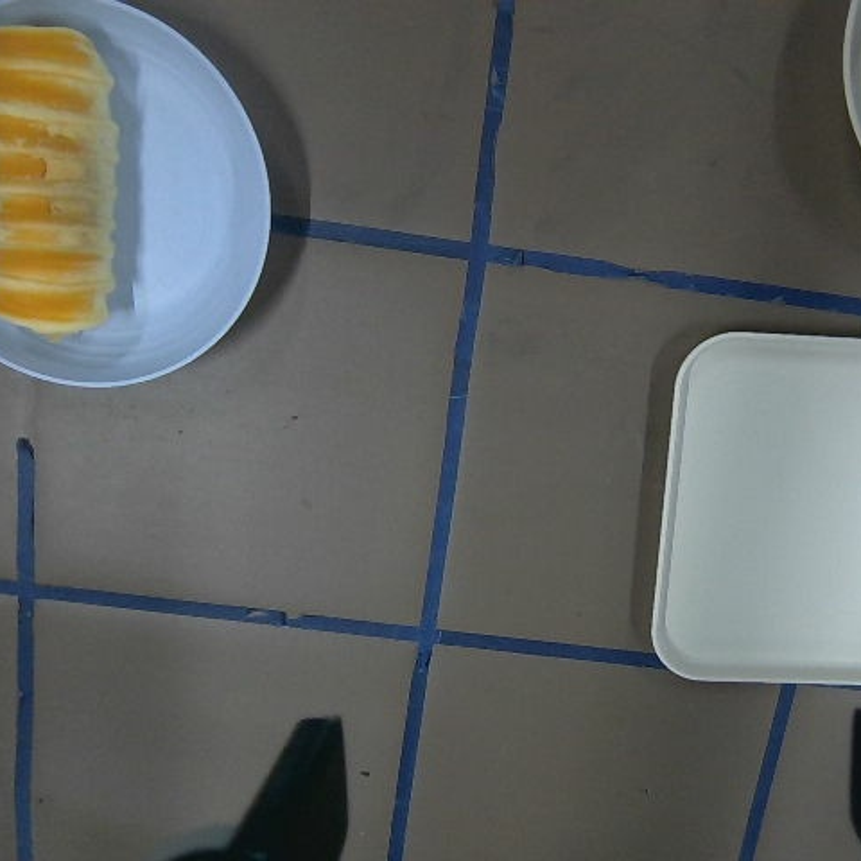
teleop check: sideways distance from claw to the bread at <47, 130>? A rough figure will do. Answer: Left by 25 centimeters.
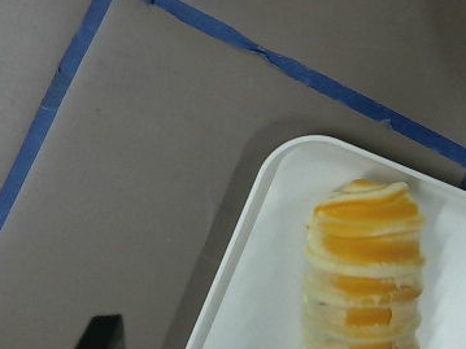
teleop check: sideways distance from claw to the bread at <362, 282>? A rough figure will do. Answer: Right by 4 centimeters.
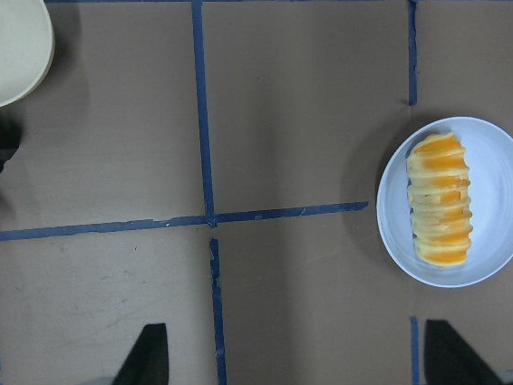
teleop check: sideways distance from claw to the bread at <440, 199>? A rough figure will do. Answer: Right by 18 centimeters.
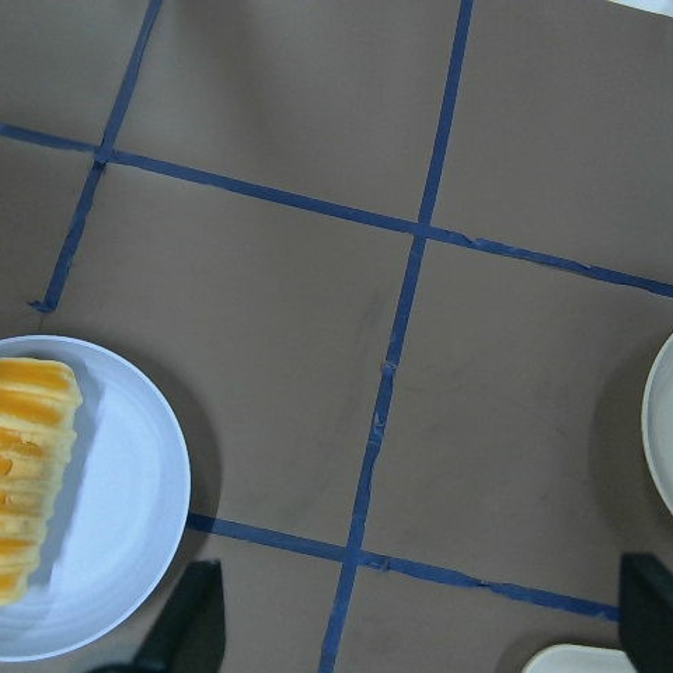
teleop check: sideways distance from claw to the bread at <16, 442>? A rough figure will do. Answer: Left by 23 centimeters.
